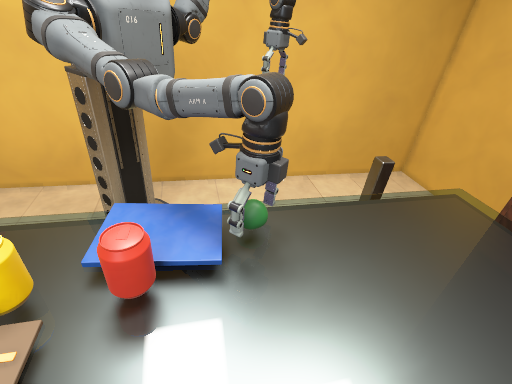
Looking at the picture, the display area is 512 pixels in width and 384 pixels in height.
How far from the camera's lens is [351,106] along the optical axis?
2.12 m

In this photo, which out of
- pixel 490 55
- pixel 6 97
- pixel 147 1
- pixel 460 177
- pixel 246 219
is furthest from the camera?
pixel 460 177

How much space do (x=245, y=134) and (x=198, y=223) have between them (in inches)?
8.03

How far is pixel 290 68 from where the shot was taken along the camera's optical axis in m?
1.85

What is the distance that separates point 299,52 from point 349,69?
1.352 feet

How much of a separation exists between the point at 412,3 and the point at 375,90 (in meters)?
0.56

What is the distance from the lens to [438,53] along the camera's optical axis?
2.04 metres

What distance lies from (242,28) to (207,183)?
3.576 ft

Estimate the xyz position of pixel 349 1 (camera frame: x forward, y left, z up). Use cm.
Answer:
(170.8, -59.0, 120.3)

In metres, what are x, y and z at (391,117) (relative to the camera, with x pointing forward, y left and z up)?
(2.259, -1.132, 0.622)

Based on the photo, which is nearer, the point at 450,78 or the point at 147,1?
the point at 147,1

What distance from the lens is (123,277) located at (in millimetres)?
356

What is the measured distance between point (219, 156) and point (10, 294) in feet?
5.89

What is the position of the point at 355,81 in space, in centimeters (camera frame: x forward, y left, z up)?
(201.1, -74.0, 82.2)

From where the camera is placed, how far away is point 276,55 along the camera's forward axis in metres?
1.78

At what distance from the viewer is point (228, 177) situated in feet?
7.27

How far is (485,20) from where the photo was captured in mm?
1832

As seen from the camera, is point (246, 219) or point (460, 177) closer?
point (246, 219)

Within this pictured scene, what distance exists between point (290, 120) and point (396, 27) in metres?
0.94

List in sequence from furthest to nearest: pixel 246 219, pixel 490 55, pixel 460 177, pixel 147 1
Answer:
pixel 460 177 → pixel 490 55 → pixel 147 1 → pixel 246 219

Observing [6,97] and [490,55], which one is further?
[490,55]

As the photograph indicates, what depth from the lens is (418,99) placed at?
2223mm

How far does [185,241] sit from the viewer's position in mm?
481
